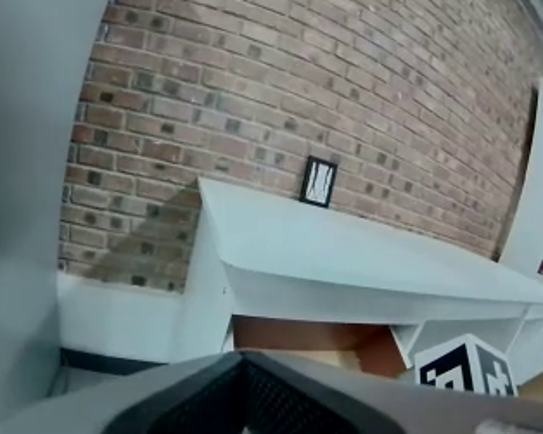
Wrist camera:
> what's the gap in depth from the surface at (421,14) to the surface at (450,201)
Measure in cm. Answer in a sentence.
The surface at (450,201) sits 27.7 cm further back.
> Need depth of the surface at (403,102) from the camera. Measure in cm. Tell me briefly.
Close to 91.9 cm.
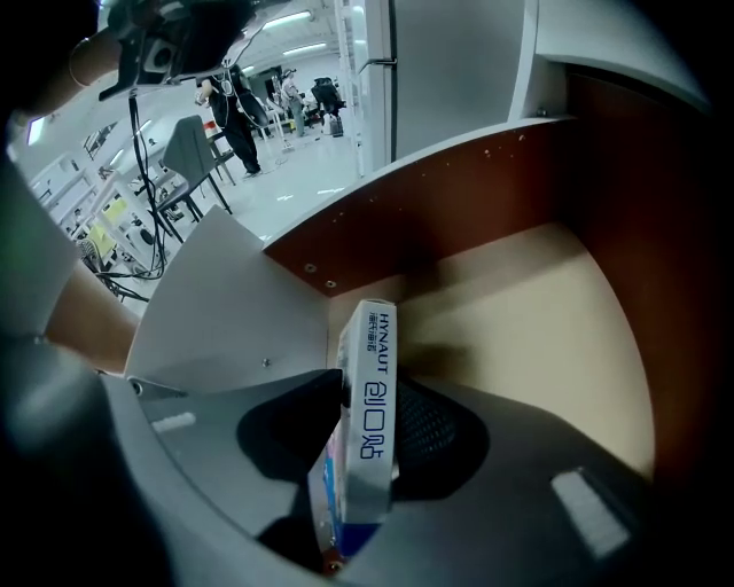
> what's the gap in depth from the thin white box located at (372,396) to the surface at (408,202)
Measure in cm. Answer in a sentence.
The surface at (408,202) sits 3.3 cm further back.
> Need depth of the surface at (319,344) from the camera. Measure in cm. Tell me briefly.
Close to 17.4 cm.
